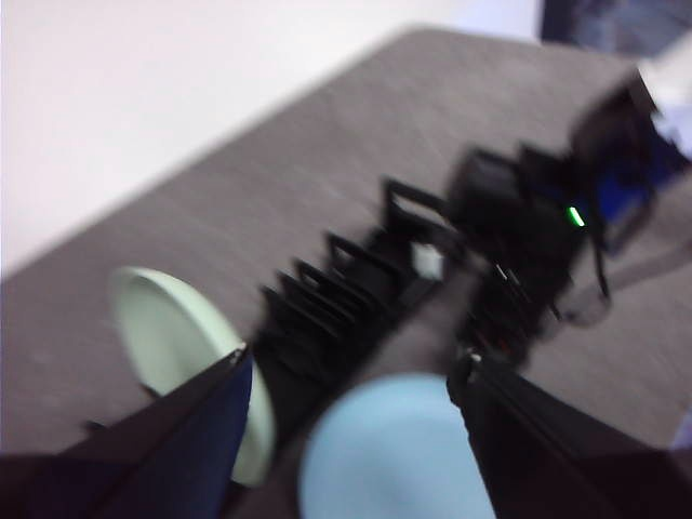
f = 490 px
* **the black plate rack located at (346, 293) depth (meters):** 0.49
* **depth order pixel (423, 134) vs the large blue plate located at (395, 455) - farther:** pixel (423, 134)
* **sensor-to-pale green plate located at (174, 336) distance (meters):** 0.44
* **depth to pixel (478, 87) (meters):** 0.89
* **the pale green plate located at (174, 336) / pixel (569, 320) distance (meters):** 0.39
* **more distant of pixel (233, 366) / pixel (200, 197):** pixel (200, 197)
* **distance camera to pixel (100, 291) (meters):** 0.66
